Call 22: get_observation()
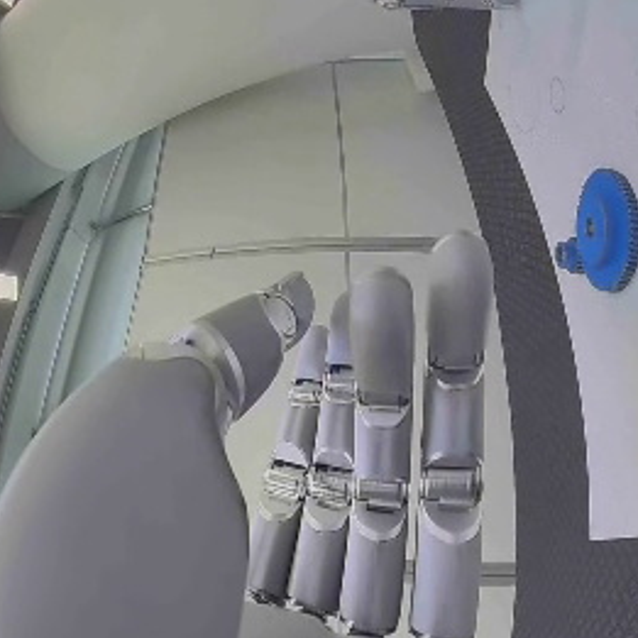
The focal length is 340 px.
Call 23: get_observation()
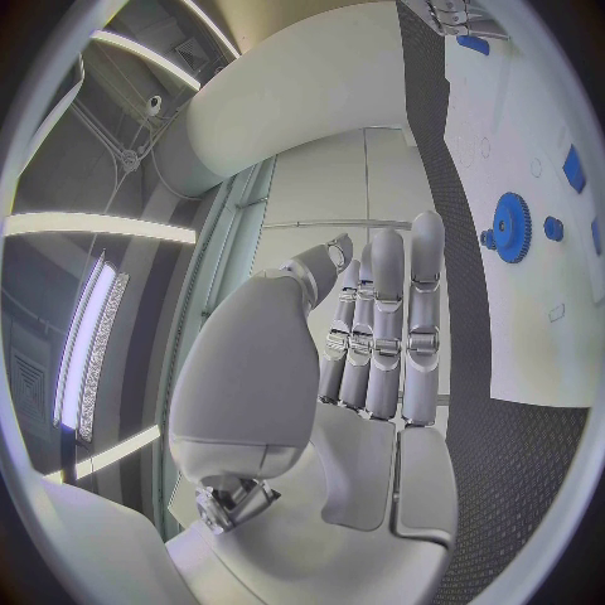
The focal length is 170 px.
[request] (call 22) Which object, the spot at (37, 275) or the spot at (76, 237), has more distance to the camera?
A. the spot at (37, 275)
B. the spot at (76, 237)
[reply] B. the spot at (76, 237)
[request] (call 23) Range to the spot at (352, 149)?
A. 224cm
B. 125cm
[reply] B. 125cm
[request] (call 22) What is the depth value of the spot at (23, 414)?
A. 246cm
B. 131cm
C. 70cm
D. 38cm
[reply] B. 131cm
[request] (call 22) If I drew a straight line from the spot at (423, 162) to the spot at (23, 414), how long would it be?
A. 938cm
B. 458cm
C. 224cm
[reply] C. 224cm
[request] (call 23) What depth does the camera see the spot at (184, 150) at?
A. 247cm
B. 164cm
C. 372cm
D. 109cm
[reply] D. 109cm
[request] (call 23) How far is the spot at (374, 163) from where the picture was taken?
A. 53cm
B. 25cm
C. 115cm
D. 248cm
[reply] C. 115cm
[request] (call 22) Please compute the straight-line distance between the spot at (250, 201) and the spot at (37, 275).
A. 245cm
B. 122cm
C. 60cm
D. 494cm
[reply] B. 122cm
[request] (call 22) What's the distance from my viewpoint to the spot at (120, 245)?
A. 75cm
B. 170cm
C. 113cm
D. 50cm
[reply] B. 170cm
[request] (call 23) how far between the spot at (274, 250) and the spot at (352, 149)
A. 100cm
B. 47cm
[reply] A. 100cm
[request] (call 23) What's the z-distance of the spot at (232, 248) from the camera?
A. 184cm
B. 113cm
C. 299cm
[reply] A. 184cm
